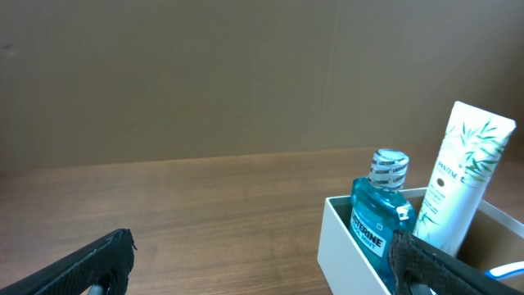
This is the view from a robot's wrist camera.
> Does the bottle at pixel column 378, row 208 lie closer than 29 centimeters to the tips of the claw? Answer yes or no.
Yes.
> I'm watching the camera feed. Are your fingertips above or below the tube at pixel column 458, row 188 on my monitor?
Below.
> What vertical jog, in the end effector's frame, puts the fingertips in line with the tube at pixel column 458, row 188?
Down by 8.7 centimeters.
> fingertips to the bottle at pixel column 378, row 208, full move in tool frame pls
Right by 11.4 centimeters, down by 9.4 centimeters, forward by 13.5 centimeters.
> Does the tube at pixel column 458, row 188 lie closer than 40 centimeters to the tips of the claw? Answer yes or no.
Yes.
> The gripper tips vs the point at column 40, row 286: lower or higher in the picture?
Higher.
